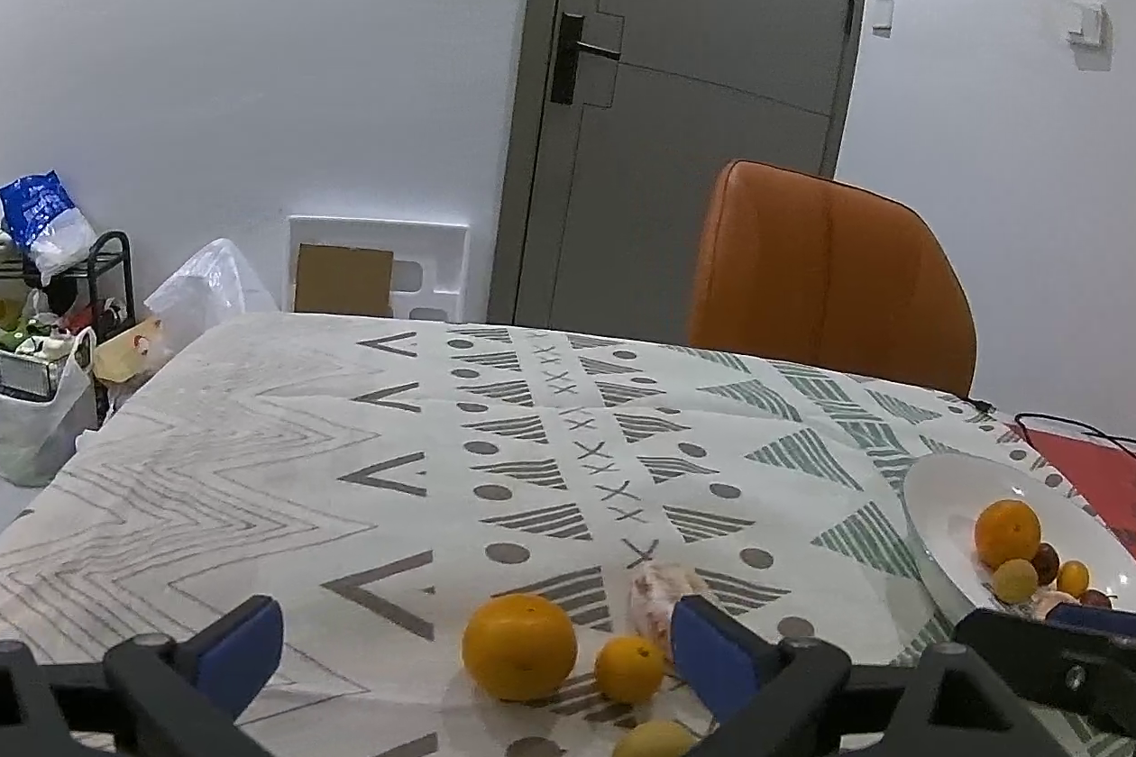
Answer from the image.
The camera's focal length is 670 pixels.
Width of the big orange located at 518,642 greater than 21mm? (yes/no)
Yes.
